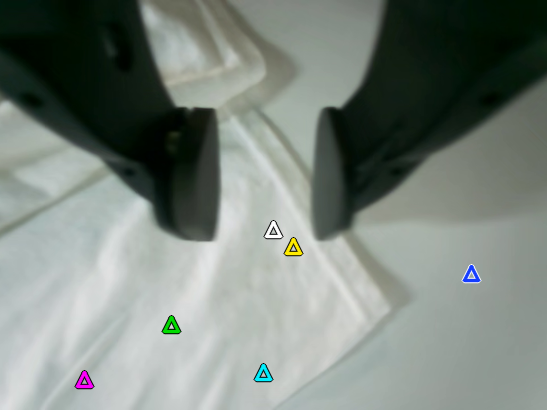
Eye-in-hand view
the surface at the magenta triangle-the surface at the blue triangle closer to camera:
The surface at the magenta triangle
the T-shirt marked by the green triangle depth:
157 mm
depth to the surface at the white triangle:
170 mm
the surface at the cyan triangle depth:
157 mm
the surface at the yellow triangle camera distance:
169 mm
